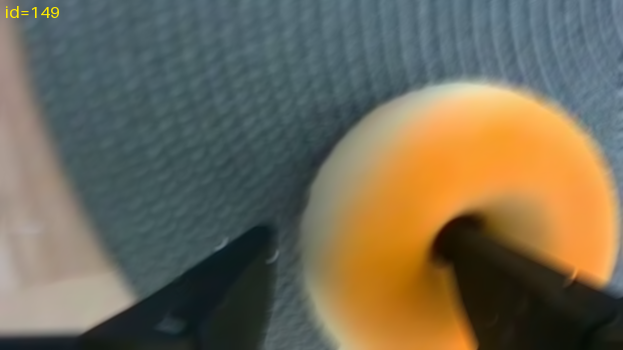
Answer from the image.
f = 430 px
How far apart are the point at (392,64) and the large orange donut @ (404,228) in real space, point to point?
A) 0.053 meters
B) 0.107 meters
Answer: A
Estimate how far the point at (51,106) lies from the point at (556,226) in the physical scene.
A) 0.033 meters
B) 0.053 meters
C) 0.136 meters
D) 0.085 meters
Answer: C
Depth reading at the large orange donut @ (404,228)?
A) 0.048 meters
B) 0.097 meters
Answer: B
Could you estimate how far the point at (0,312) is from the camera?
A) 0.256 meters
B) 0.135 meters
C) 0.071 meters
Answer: B
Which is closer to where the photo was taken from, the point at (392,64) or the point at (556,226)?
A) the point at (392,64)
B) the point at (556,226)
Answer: B
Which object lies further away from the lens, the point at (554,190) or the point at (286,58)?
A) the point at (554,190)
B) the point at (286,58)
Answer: B
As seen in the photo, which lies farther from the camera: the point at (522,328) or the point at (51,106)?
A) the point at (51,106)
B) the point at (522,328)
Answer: A
